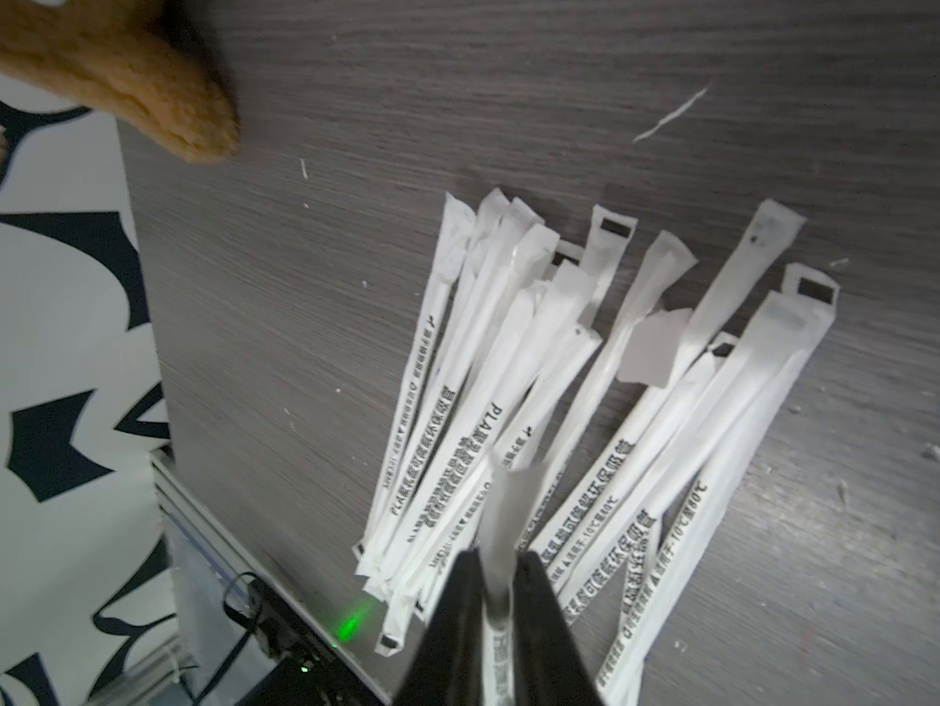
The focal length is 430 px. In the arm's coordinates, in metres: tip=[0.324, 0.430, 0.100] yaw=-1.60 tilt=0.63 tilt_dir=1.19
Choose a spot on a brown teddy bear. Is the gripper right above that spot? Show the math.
Brown teddy bear: pixel (83, 47)
Where the gripper would land: (624, 431)
Offset right in the image ≈ -0.250 m
Offset up in the image ≈ 0.140 m
Image right, in the arm's axes = (cos(yaw), sin(yaw)) = (cos(-1.60), sin(-1.60)) = (-0.029, -1.000)
Image up, in the arm's axes = (-sin(yaw), cos(yaw)) = (1.000, -0.029)
Move = offset right × image right + offset up × image up = -0.250 × (-0.029, -1.000) + 0.140 × (1.000, -0.029) = (0.147, 0.246) m
Target = tip + move = (0.324, 0.430) + (0.147, 0.246) = (0.471, 0.676) m
Length of the move = √(0.147² + 0.246²) = 0.287 m
Lined up (within 0.02 m)? 0.287 ≥ 0.02, so no
